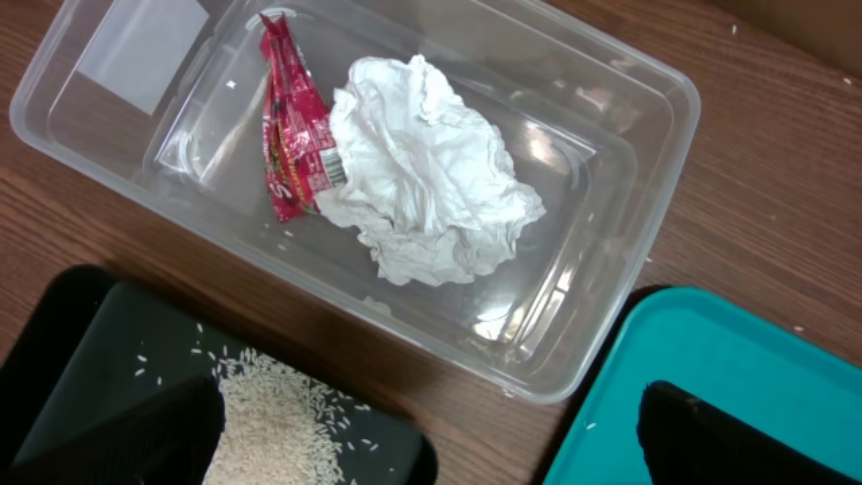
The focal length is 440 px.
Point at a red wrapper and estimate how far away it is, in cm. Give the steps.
Pixel: (301, 154)
Endpoints: (262, 120), (324, 105)
Apparent span = √((324 - 262)² + (120 - 105)²) = 64 px
Actual span ≈ 4.3 cm
Depth = focal length × actual span / apparent span = 440 × 4.3 / 64 = 29.6 cm
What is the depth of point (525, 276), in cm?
31.8
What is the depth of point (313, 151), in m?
0.301
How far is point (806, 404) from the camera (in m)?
0.312
